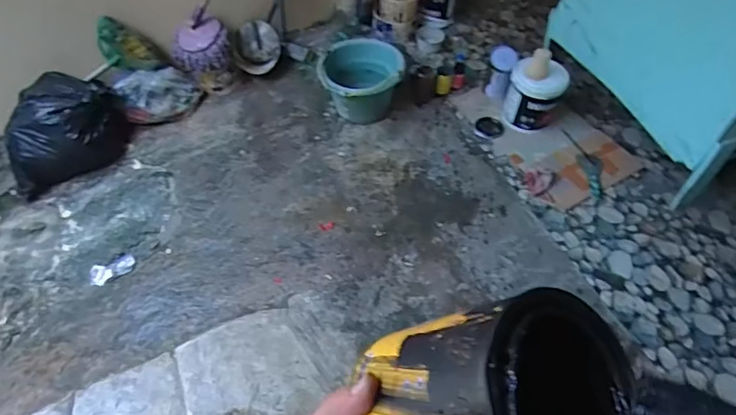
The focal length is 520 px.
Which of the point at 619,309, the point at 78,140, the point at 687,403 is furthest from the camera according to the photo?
the point at 78,140

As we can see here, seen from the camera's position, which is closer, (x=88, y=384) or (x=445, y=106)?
(x=88, y=384)

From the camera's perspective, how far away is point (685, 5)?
4.626 feet

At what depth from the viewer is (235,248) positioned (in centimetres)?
159.6

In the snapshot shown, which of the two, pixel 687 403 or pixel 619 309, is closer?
pixel 687 403

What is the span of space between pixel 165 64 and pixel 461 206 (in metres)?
1.205

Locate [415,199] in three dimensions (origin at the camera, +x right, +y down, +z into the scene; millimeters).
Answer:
(149, -24, 1641)

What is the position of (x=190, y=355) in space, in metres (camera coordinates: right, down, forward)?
(-0.471, 0.392, 1.380)

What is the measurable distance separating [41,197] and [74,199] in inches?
5.00

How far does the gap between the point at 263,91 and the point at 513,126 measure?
0.933 metres

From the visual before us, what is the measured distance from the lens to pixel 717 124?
4.584ft

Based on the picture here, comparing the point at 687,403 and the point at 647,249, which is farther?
the point at 647,249

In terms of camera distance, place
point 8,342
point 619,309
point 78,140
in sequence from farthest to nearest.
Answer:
point 78,140 > point 8,342 > point 619,309

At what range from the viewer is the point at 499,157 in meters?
1.752

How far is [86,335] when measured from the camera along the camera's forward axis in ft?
4.903

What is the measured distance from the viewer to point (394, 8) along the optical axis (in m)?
2.048

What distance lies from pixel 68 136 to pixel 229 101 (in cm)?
56.1

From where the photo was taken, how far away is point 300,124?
1867mm

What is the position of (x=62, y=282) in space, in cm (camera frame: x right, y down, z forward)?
(-95.3, 23.5, 162.2)

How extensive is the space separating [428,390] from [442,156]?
1522 mm

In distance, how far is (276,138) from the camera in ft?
6.059

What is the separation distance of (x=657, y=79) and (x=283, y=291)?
1.264 metres

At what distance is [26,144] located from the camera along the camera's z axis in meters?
1.695
